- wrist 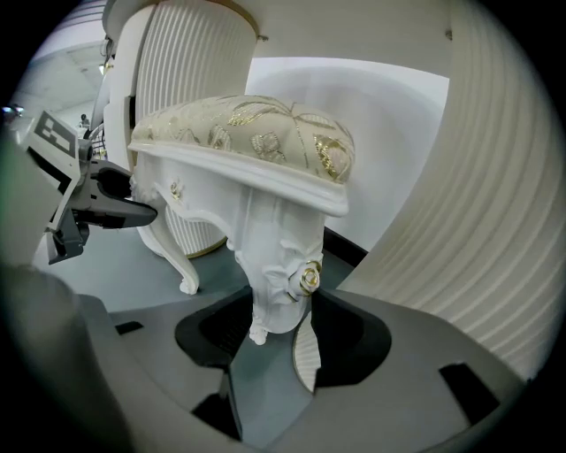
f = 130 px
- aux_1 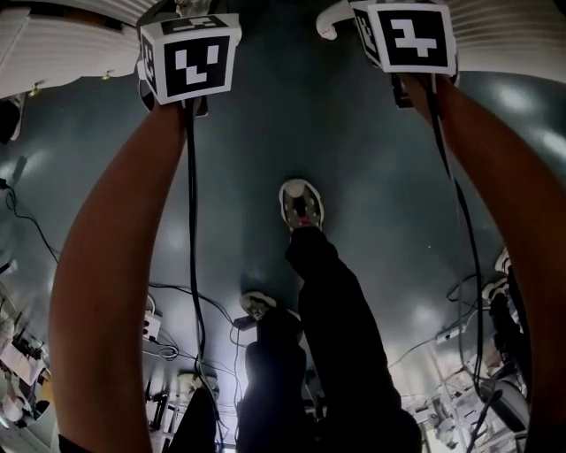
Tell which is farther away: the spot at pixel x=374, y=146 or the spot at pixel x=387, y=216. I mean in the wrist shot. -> the spot at pixel x=387, y=216
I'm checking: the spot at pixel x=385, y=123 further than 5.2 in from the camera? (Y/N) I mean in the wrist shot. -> Y
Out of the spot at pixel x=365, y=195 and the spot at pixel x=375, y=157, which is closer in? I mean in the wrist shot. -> the spot at pixel x=375, y=157
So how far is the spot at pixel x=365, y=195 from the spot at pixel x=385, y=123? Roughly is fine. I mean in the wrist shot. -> 10 in
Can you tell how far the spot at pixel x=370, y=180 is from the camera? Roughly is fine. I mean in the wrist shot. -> 16 in
